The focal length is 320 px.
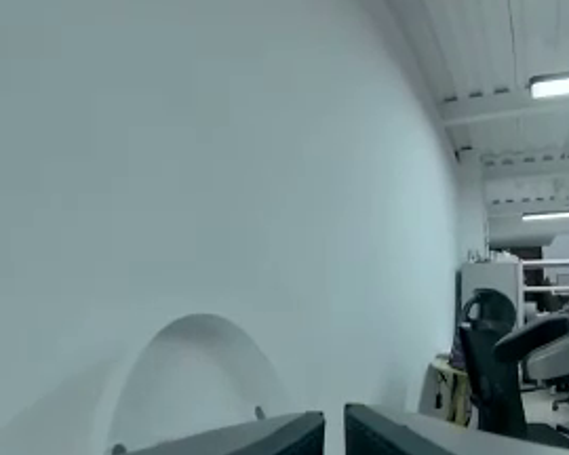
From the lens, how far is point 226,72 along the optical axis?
0.66 metres

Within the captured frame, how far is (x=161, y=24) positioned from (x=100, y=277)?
17.76 inches

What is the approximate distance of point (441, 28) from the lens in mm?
1813

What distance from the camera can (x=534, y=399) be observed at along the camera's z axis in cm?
240.3

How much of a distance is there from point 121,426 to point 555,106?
3.12m

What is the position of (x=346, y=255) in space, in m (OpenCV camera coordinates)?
(0.196, 0.089, 0.993)

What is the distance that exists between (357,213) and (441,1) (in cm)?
161.8

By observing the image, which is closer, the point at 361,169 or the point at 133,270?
the point at 133,270

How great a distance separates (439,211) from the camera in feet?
7.10

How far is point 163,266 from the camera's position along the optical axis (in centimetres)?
51.4

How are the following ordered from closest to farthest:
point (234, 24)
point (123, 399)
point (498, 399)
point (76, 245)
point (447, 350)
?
point (123, 399) → point (76, 245) → point (234, 24) → point (498, 399) → point (447, 350)

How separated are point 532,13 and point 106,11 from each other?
231.4cm

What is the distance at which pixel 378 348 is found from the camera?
1126 millimetres

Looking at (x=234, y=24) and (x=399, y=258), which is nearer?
(x=234, y=24)

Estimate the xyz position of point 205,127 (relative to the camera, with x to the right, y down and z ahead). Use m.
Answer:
(-0.153, -0.192, 0.605)

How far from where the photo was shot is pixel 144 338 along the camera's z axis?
0.47 m

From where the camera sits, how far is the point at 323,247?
35.14 inches

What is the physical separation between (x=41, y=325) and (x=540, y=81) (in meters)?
2.44

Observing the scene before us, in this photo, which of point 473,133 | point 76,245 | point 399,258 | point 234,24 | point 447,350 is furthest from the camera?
point 473,133

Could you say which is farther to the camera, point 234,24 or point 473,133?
point 473,133

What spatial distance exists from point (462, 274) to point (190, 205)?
2543 millimetres

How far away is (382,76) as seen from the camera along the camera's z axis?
1.43 meters

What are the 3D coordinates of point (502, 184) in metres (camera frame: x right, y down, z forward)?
(2.803, -0.616, 3.565)
